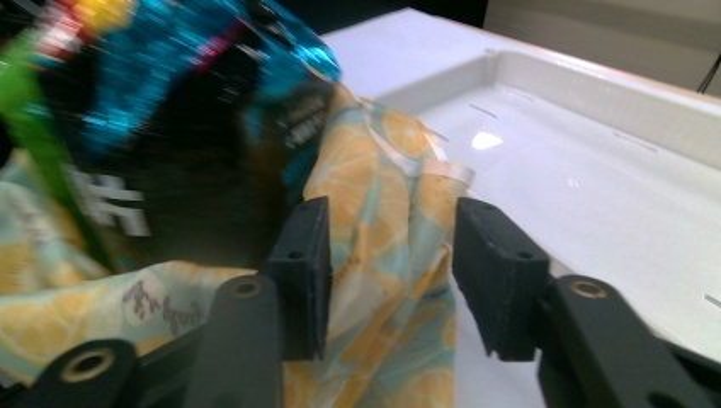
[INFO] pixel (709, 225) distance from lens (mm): 234
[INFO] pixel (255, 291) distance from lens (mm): 67
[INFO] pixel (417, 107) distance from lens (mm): 358
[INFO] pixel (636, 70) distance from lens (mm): 1271
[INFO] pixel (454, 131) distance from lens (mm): 336
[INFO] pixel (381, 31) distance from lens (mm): 551
